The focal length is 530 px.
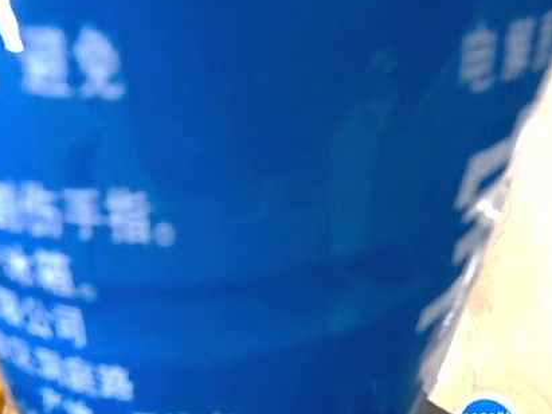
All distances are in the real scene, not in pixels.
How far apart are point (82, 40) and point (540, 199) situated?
27.2 centimetres

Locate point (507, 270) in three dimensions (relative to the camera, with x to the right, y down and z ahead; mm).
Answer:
(118, 32, 260)

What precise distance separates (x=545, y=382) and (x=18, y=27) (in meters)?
0.261

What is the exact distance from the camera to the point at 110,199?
0.141 feet

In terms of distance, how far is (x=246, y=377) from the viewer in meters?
0.049

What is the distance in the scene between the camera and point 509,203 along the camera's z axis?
271 millimetres

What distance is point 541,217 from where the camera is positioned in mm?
261

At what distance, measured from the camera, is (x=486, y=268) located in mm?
264

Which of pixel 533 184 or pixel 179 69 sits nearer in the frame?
pixel 179 69

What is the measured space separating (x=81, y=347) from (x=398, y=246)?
0.103 ft

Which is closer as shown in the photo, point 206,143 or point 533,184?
point 206,143

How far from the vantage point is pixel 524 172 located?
27.2cm

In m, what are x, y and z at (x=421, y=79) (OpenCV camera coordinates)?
(0.012, -0.011, 0.044)

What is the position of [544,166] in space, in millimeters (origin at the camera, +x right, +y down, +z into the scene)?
(141, -22, 269)

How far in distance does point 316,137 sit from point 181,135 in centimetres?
1.1

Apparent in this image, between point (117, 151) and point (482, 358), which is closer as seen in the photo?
point (117, 151)

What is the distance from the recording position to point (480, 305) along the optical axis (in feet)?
0.851

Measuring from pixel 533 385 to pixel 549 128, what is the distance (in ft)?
0.440

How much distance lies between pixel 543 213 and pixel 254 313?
25.6 cm

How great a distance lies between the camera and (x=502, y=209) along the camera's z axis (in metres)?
0.271

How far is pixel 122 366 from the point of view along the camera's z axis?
1.93 inches
